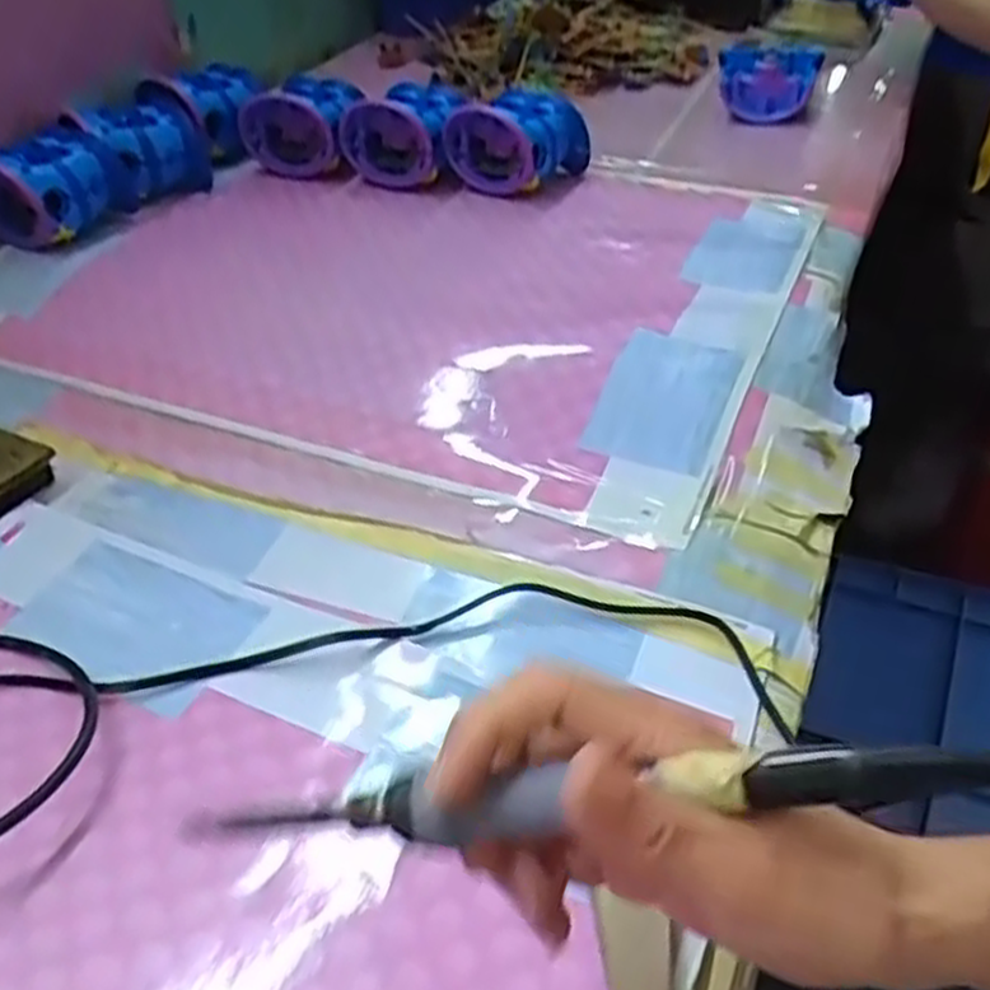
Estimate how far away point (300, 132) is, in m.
0.782
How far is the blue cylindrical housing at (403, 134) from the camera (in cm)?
79.1
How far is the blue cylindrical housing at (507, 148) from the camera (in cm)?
76.7
